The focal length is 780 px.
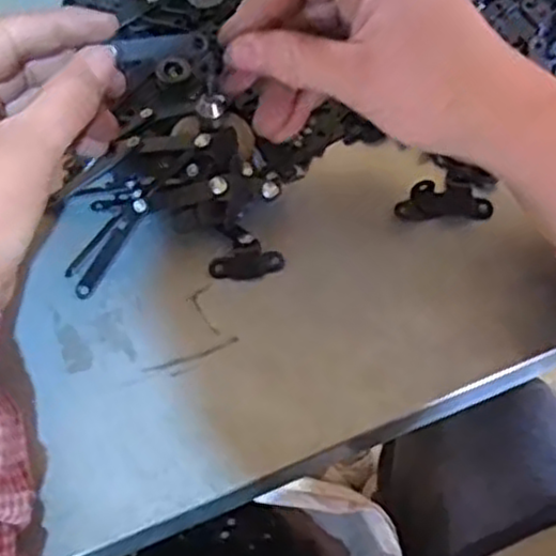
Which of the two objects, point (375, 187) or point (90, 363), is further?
point (375, 187)

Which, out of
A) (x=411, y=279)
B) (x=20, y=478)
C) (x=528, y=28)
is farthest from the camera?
(x=528, y=28)

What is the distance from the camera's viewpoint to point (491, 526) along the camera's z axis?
51.0 centimetres

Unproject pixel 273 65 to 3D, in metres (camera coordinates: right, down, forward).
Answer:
(-0.002, -0.087, 0.319)

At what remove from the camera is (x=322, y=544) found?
675 mm

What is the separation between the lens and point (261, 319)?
34.9 cm

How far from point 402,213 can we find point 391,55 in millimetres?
94

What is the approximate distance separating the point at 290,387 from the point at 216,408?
0.107 ft

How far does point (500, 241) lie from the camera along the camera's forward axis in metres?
0.37

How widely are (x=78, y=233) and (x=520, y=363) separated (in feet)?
0.68

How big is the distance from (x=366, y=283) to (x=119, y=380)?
0.12 meters

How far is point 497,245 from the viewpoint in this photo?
371 millimetres

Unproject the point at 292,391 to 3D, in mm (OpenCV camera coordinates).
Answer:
(6, 48, 335)

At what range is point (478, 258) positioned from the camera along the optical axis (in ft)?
1.21

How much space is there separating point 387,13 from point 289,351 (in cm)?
14.5

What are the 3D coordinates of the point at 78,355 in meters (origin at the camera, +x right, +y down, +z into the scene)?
(-0.086, 0.033, 0.336)

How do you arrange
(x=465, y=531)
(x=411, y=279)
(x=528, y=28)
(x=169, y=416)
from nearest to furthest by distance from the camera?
(x=169, y=416) → (x=411, y=279) → (x=528, y=28) → (x=465, y=531)

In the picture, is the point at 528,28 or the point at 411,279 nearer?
the point at 411,279

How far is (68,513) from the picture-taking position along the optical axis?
0.30 meters

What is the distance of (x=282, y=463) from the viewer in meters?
0.32

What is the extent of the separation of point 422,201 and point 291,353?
10.1 centimetres

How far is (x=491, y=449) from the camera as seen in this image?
1.760 feet

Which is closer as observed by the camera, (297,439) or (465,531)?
(297,439)
